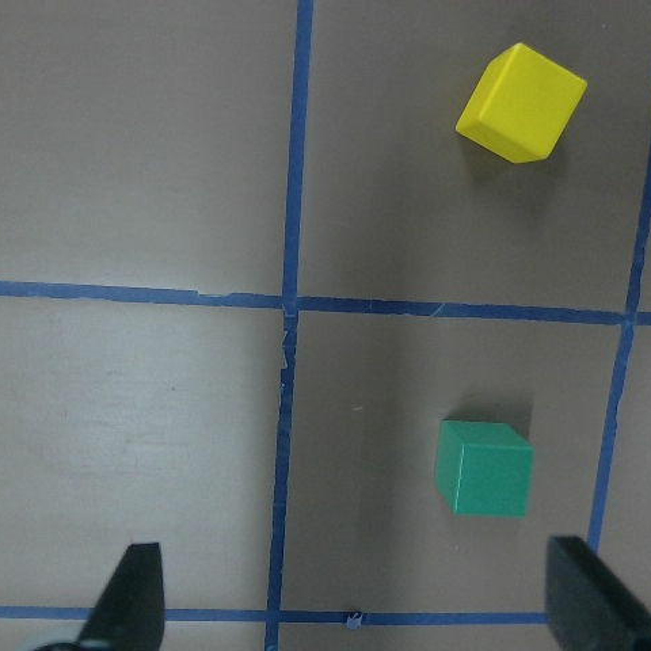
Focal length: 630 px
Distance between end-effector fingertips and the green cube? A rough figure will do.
0.27 m.

